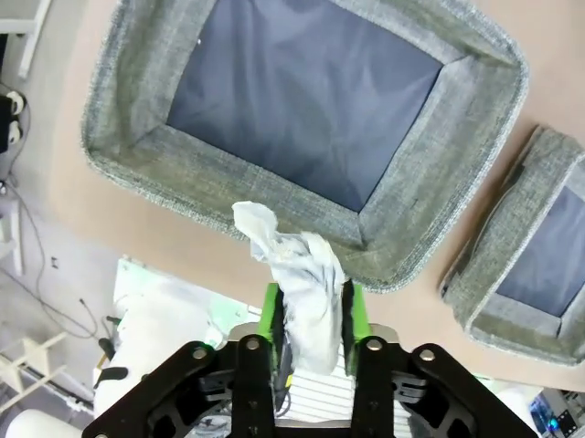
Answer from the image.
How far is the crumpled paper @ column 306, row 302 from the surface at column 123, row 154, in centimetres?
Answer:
21.7 cm.
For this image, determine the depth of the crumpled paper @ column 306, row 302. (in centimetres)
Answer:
13.1 cm.
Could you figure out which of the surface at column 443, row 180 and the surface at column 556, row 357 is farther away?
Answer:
The surface at column 556, row 357.
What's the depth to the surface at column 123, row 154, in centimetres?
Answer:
25.5 cm.
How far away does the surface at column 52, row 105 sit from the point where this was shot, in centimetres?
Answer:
111.0 cm.
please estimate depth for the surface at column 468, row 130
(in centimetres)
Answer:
24.1 cm.
